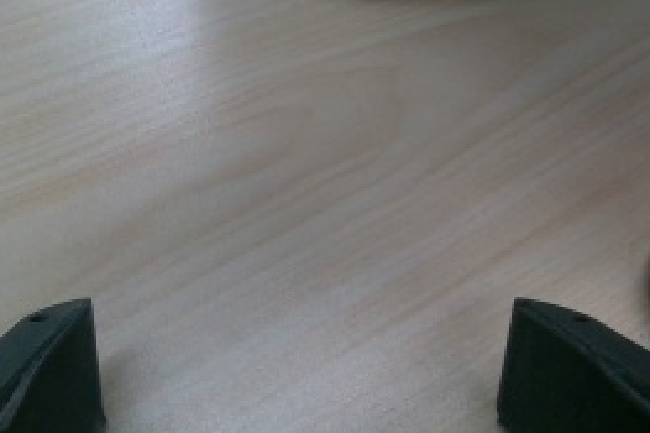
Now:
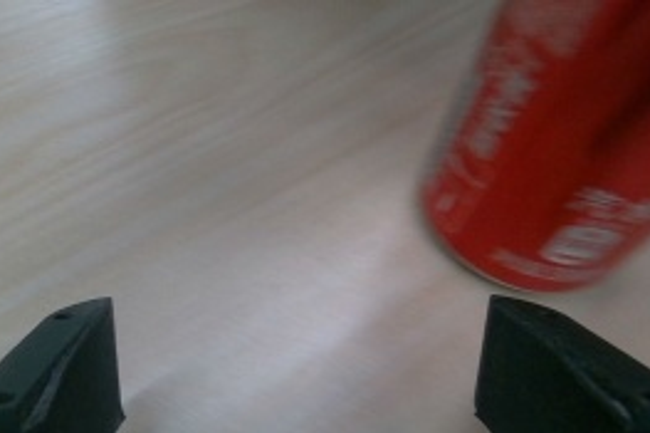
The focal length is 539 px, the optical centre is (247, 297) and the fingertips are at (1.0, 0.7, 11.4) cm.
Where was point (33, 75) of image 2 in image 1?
[150, 121]
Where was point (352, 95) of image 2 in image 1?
[538, 154]
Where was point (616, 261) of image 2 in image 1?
out of view
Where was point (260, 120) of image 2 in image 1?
[427, 184]
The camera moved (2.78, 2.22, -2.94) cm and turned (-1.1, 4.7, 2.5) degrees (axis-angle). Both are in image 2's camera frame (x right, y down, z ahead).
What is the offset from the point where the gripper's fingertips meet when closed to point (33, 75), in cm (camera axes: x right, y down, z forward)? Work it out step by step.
Same point in image 1: (150, 121)
Lens distortion: small
Without the rotation = (150, 121) rotated by (1.1, -4.7, -2.5) degrees = (95, 111)
Shift in x = 95 − 33 = 62 px
Pixels from centre = 95 − 247 = -152 px
Depth = (focal length × move right − pixels from centre × move ahead) ÷ shift = (539 × 2.78 − (-152) × (-2.94)) ÷ 62 = (1498.42 − 446.88) ÷ 62 = 1051.54 ÷ 62 = 17.0 cm
Right of the camera = (x − centre x) × depth ÷ focal length = (33 − 247) × 17.0 ÷ 539 = -6.7 cm
Down from the camera = (y − centre y) × depth ÷ focal length = (75 − 297) × 17.0 ÷ 539 = -7.0 cm
Offset = (right, down, depth) − fingertips = (-6.7, -7.0, 17.0) − (1.0, 0.7, 11.4) = (-7.7, -7.7, 5.6) cm
If I closed now, would that point be between the fingertips? no
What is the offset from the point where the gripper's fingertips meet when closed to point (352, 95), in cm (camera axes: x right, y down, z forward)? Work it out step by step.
Same point in image 1: (538, 154)
Lens distortion: small
Without the rotation = (538, 154) rotated by (1.1, -4.7, -2.5) degrees = (478, 137)
Shift in x = 478 − 352 = 126 px
Pixels from centre = 478 − 247 = 231 px
Depth = (focal length × move right − pixels from centre × move ahead) ÷ shift = (539 × 2.78 − 231 × (-2.94)) ÷ 126 = (1498.42 − (-679.14)) ÷ 126 = 2177.56 ÷ 126 = 17.3 cm
Right of the camera = (x − centre x) × depth ÷ focal length = (352 − 247) × 17.3 ÷ 539 = 3.4 cm
Down from the camera = (y − centre y) × depth ÷ focal length = (95 − 297) × 17.3 ÷ 539 = -6.5 cm
Offset = (right, down, depth) − fingertips = (3.4, -6.5, 17.3) − (1.0, 0.7, 11.4) = (2.4, -7.2, 5.9) cm
If I closed now, would that point be between the fingertips? no
